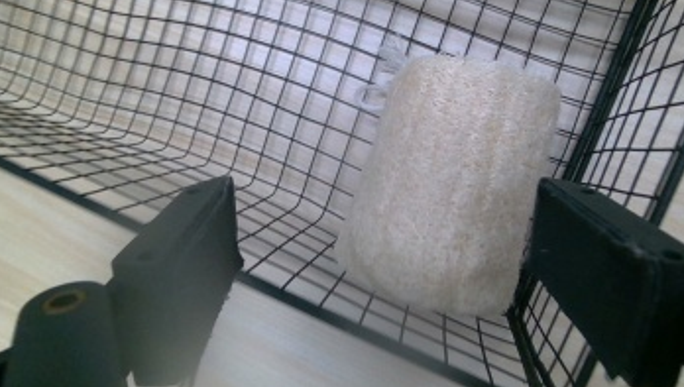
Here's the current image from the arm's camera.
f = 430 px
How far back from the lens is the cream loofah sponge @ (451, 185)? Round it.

Roughly 13 centimeters.

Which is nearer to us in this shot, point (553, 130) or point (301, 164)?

Point (553, 130).

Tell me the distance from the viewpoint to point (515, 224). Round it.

Roughly 13 centimeters.

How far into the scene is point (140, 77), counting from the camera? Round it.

Roughly 23 centimeters.

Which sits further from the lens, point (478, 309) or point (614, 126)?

Point (614, 126).

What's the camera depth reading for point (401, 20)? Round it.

Roughly 19 centimeters.

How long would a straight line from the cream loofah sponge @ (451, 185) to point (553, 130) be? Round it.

Roughly 4 centimeters.

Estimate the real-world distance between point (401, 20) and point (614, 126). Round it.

Roughly 10 centimeters.

